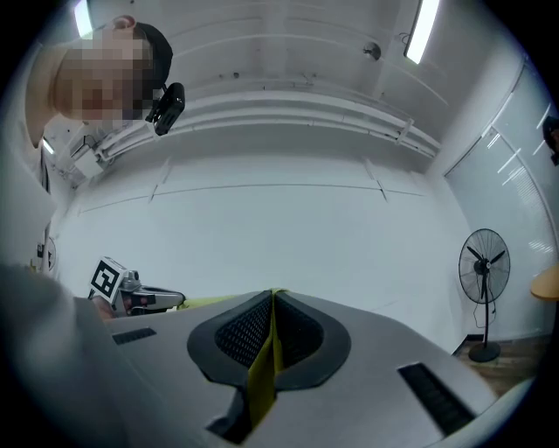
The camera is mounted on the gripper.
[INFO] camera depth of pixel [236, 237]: 89.8 cm
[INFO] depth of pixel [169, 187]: 107.7 cm
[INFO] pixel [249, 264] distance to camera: 82.4 cm
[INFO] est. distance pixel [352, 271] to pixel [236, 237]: 84.9 cm
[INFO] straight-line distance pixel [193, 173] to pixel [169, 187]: 28.6 cm
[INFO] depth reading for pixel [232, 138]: 149.6 cm
